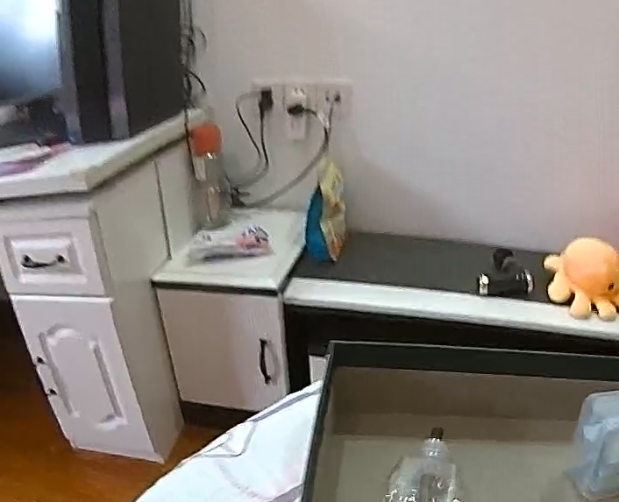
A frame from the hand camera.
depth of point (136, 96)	111.1 cm
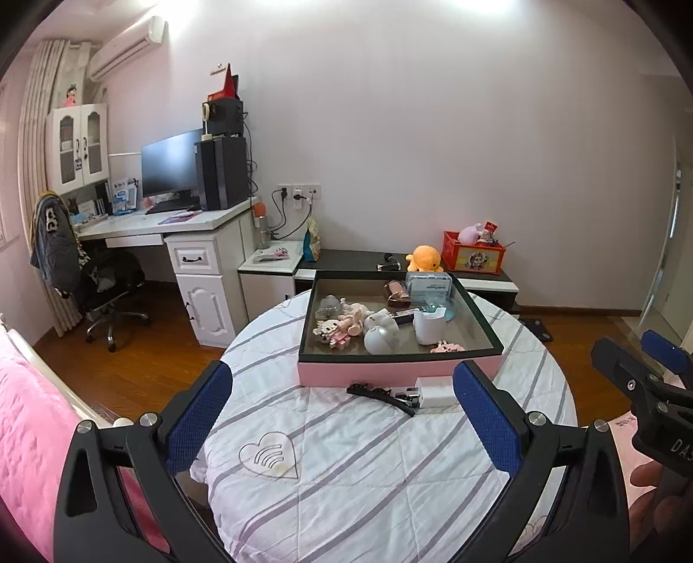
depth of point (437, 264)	128.3 cm
